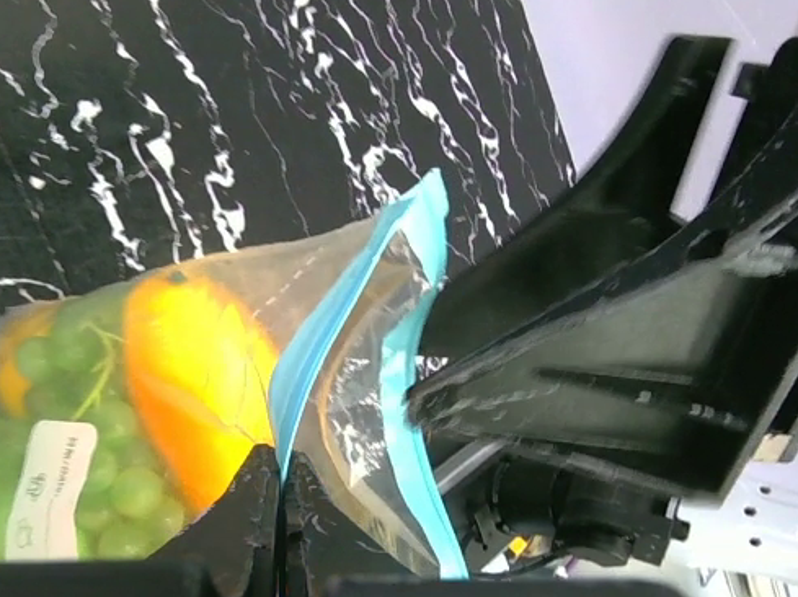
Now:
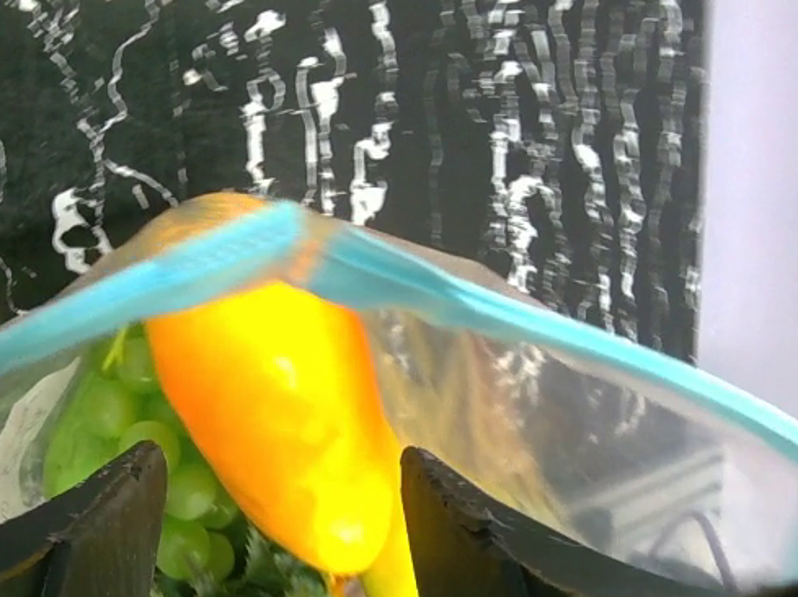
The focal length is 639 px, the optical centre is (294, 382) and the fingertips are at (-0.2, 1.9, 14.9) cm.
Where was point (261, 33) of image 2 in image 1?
[86, 122]
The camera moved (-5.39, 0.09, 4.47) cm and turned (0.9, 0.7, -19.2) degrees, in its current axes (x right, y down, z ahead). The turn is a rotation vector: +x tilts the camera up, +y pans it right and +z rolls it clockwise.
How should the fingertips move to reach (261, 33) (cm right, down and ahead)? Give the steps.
In image 1: (86, 122)
Lens distortion: small
Corrected for the turn = (86, 122) rotated by (-0.9, -0.7, 19.2) degrees = (174, 78)
Parallax in x = 174 − 261 = -87 px
Pixels from centre = 174 − 294 = -120 px
Depth = (focal length × move right − pixels from centre × move ahead) / parallax = (639 × (-5.39) − (-120) × 4.47) / (-87) = (-3444.21 − (-536.4)) / (-87) = -2907.81 / (-87) = 33.4 cm
Right of the camera ≈ -1.7 cm
Down from the camera ≈ -18.5 cm
Offset = (right, down, depth) − fingertips = (-1.7, -18.5, 33.4) − (-0.2, 1.9, 14.9) = (-1.5, -20.4, 18.5) cm
Between the fingers? no
